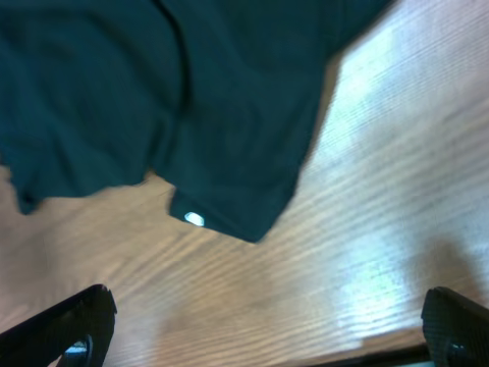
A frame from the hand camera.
How far left or right of the fingertips is the fabric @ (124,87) (millimeters)?
Left: 150mm.
How far forward along the gripper's pointing direction does the fabric sit relative to the gripper's fingertips (millimeters)?
277mm.
Looking at the wrist camera feed, what's the up/down separation between the fabric and the gripper's pointing line (millimeters)?
Up: 19mm.
